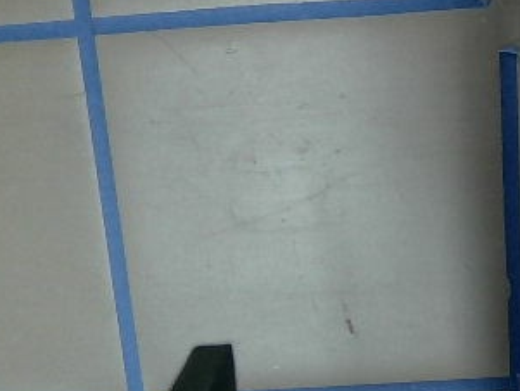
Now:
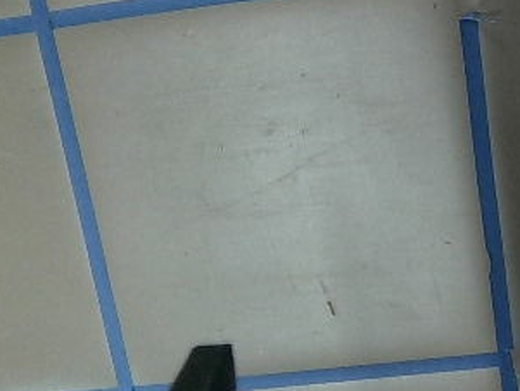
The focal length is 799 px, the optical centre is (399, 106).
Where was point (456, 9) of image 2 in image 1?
[497, 42]
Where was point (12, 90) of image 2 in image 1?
[47, 93]
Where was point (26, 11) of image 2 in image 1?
[69, 15]
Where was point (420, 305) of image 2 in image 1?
[439, 328]
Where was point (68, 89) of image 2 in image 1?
[104, 95]
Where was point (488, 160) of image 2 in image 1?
[516, 190]
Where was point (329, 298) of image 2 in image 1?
[348, 316]
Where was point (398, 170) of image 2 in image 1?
[428, 195]
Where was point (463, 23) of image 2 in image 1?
[503, 55]
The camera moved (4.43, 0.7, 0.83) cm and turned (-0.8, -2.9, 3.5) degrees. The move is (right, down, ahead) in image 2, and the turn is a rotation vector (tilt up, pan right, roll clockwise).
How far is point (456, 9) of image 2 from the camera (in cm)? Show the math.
In image 1: (497, 42)
Lens distortion: small
Without the rotation = (497, 42) rotated by (0.8, 2.9, -3.5) degrees = (534, 23)
Parallax in x = 534 − 456 = 78 px
Pixels from centre = 534 − 399 = 135 px
Depth = (focal length × move right − pixels from centre × move ahead) ÷ parallax = (799 × 4.43 − 135 × 0.83) ÷ 78 = (3539.57 − 112.05) ÷ 78 = 3427.52 ÷ 78 = 43.9 cm
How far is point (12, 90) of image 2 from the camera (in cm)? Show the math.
In image 1: (47, 93)
Lens distortion: small
Without the rotation = (47, 93) rotated by (0.8, 2.9, -3.5) degrees = (94, 102)
Parallax in x = 94 − 12 = 82 px
Pixels from centre = 94 − 399 = -305 px
Depth = (focal length × move right − pixels from centre × move ahead) ÷ parallax = (799 × 4.43 − (-305) × 0.83) ÷ 82 = (3539.57 − (-253.15)) ÷ 82 = 3792.72 ÷ 82 = 46.3 cm
